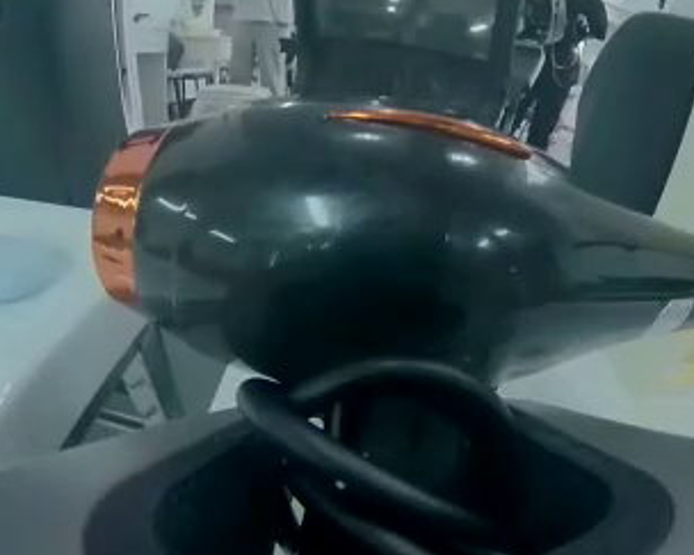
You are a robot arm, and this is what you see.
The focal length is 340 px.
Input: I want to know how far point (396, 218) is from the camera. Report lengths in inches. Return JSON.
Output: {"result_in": 3.4}
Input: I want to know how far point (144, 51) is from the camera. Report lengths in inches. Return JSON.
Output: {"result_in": 64.2}
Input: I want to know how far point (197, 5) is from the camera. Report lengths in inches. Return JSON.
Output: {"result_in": 108.3}
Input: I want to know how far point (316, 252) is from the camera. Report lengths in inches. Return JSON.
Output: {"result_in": 3.5}
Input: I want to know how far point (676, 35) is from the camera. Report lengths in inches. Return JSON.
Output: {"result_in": 12.1}
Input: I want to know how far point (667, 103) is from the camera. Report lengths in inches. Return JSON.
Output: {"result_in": 14.9}
